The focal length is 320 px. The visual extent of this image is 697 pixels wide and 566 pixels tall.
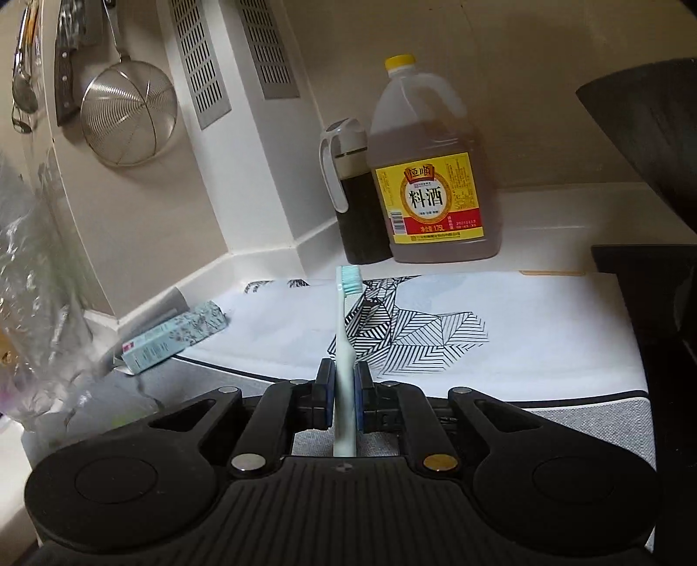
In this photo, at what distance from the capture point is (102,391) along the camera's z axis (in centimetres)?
28.6

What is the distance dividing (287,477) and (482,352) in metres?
0.17

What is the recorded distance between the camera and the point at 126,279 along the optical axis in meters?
0.37

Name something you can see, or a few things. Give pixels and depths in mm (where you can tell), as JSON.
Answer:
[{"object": "light blue printed carton", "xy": [174, 338], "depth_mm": 334}, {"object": "pale green toothbrush", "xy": [346, 305]}, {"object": "wire strainer", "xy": [129, 113]}, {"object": "patterned mat", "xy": [501, 331], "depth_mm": 196}, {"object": "dark sauce dispenser", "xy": [355, 196], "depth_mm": 400}]

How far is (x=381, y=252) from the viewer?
0.44 meters

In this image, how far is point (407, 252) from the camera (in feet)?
1.30

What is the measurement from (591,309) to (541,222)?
0.781 ft

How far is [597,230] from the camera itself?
1.034 ft

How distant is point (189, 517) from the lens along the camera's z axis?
0.125ft

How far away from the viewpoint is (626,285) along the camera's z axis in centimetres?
18.5

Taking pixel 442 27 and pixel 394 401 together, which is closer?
pixel 394 401

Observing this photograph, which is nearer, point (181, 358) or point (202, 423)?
point (202, 423)

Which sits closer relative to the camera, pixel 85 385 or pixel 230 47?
pixel 85 385

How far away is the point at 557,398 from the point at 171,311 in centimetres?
42.6

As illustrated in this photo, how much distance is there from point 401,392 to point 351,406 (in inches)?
1.08

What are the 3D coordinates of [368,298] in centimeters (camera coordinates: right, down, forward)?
(2.1, 0.7, 29.6)

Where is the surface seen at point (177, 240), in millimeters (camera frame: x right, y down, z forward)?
(-248, -75, 438)

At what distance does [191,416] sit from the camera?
71mm
